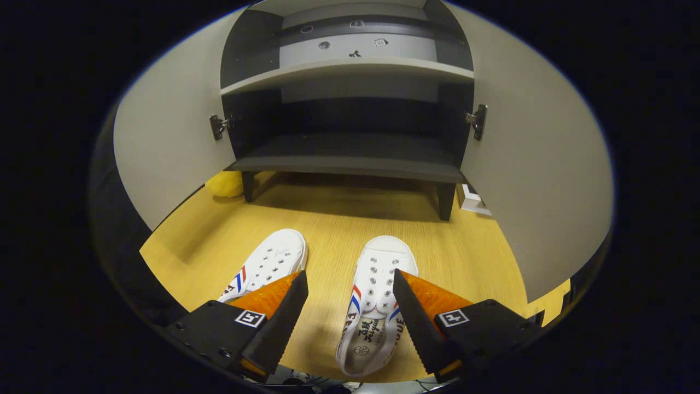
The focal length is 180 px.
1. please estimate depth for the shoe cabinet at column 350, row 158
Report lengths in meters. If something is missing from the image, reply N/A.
0.284
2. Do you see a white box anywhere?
yep
